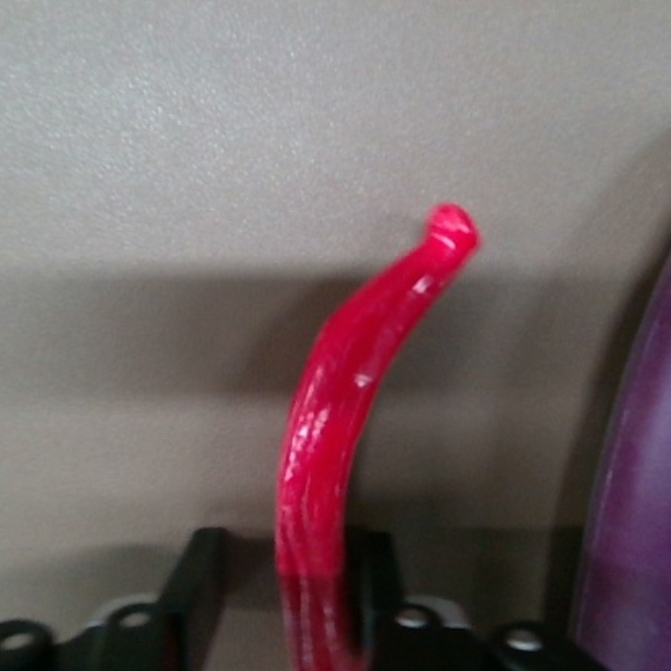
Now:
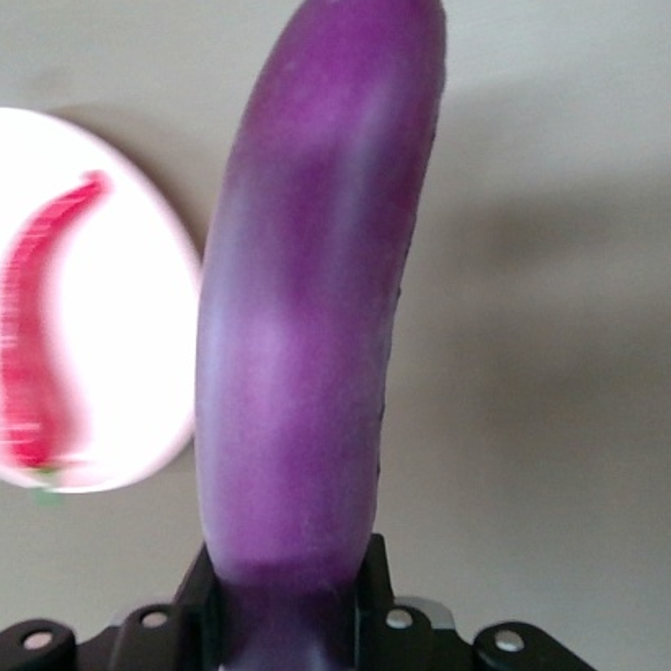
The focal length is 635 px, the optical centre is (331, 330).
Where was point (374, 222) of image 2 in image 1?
moved
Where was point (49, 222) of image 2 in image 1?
out of view
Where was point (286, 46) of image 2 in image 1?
moved
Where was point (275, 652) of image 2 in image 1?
moved
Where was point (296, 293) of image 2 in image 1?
moved
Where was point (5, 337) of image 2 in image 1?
out of view
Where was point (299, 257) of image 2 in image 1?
moved
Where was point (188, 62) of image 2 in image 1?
out of view
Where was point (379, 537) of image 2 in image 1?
on the gripper
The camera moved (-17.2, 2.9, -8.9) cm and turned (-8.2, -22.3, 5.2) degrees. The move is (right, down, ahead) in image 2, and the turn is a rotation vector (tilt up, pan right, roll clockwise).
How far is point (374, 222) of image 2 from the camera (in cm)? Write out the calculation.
In image 1: it moved, so can't triangulate
Estimated depth ≈ 10.2 cm
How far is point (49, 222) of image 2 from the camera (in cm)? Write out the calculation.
In image 1: out of view, so can't triangulate
Estimated depth ≈ 31.1 cm
